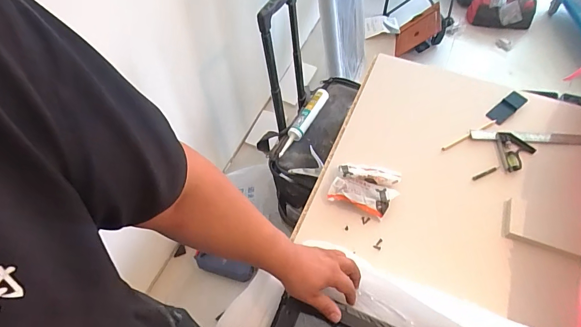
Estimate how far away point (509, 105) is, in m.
0.864
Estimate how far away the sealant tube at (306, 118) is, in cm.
122.2
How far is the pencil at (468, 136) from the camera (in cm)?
82.5
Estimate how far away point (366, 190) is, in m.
0.713
